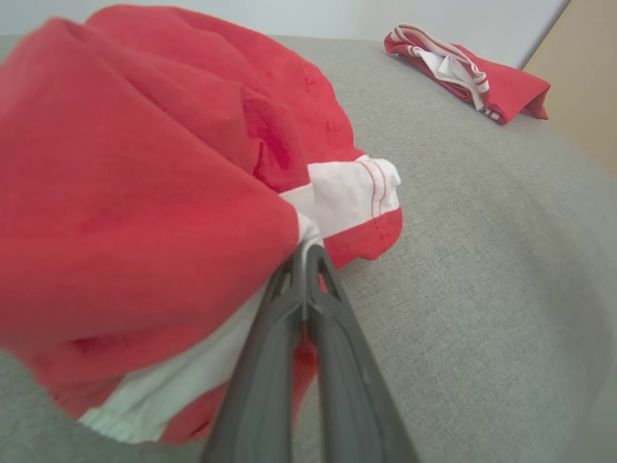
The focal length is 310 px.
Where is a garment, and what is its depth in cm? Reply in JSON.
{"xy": [500, 89], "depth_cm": 36.1}
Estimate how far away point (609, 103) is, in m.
0.860
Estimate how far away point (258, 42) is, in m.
0.172
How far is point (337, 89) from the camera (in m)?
0.298
